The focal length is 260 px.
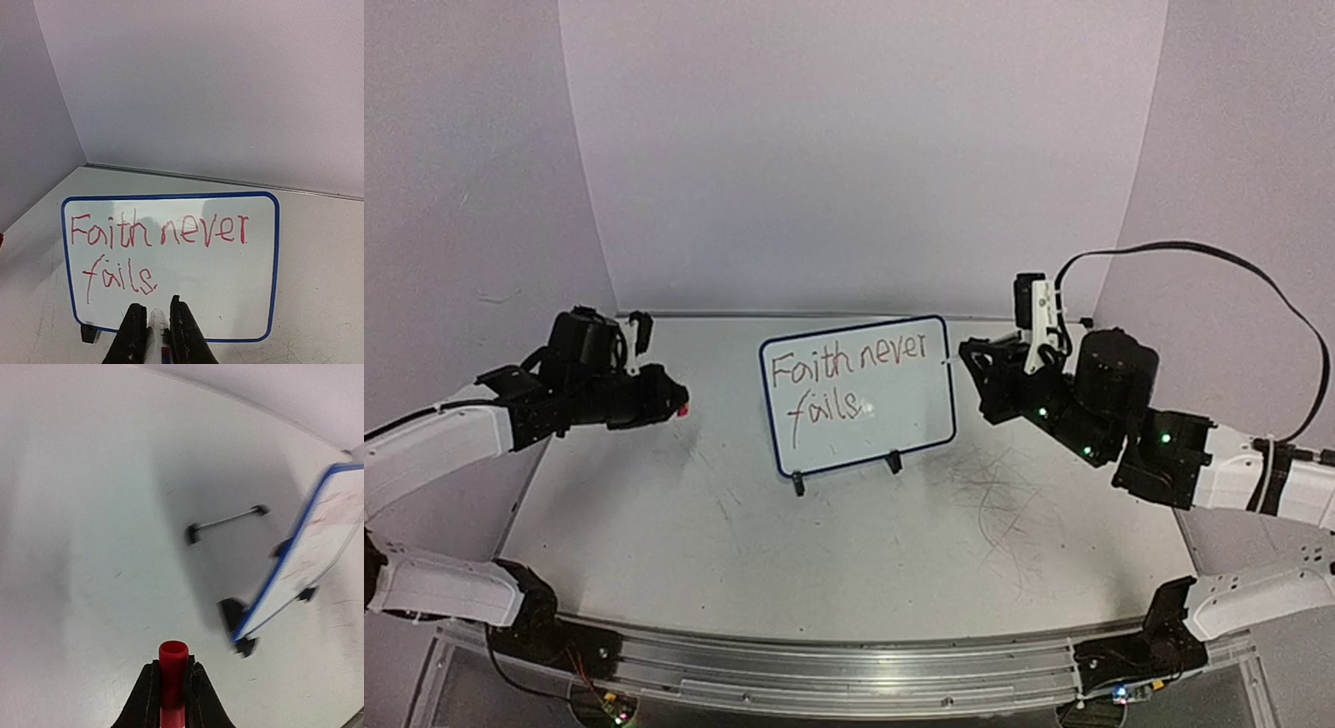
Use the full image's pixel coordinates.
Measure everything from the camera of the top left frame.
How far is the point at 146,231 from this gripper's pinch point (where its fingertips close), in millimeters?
239

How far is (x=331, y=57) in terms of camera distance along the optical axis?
0.405 metres

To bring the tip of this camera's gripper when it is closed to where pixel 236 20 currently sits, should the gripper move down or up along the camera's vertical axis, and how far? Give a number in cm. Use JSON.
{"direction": "up", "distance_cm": 37.0}

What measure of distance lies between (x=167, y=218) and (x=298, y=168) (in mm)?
401

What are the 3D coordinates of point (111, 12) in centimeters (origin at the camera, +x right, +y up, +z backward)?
(-16.5, 42.3, -54.0)

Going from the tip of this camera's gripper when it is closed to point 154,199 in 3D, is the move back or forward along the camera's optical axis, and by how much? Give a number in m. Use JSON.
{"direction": "forward", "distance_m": 0.231}

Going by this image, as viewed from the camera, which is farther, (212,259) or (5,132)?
(5,132)

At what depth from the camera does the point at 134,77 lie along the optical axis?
2.101 feet

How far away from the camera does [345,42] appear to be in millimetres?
375

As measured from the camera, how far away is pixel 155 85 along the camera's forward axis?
0.628 metres

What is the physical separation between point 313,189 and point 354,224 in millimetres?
151

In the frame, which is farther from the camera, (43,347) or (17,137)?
(17,137)

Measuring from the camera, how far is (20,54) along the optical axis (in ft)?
2.013

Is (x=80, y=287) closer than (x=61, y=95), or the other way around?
(x=80, y=287)

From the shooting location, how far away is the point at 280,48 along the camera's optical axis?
1.456ft

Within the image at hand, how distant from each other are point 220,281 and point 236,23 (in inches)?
18.34

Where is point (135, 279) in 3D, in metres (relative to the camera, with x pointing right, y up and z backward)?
(-0.061, -0.133, -0.336)

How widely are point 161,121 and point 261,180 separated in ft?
1.009

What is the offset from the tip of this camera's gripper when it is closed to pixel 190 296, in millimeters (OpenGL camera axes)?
(20, -100, -231)

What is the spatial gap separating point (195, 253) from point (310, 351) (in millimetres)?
231

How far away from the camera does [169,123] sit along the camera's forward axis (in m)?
0.681

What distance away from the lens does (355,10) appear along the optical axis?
32.7cm

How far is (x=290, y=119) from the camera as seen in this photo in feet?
1.725

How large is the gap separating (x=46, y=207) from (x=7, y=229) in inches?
5.74

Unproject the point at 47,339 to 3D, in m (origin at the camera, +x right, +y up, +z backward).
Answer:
(-0.231, -0.280, -0.360)

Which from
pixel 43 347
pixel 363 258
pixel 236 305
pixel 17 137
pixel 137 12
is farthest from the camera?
pixel 17 137

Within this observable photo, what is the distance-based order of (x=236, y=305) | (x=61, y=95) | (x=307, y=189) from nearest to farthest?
(x=236, y=305) < (x=307, y=189) < (x=61, y=95)
